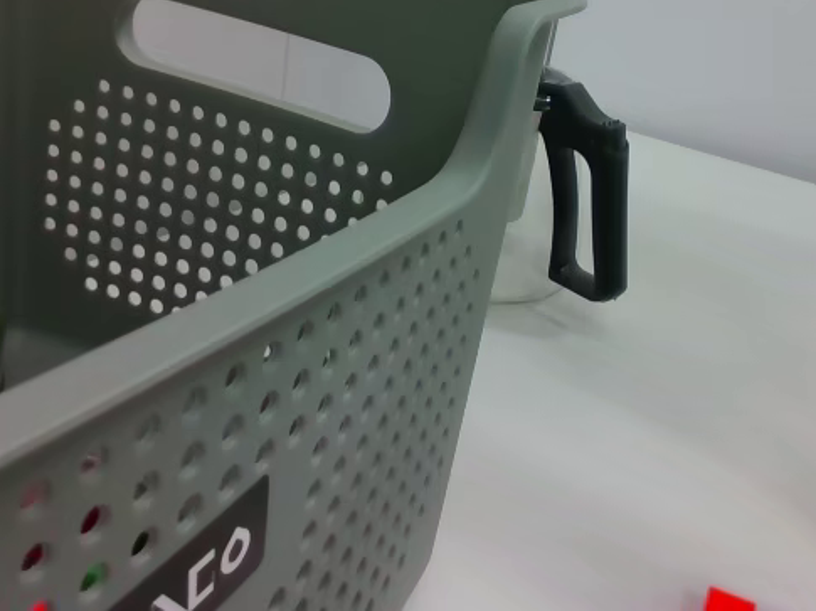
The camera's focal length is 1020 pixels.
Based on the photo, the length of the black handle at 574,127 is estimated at 105 mm.
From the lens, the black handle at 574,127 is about 490 mm away.
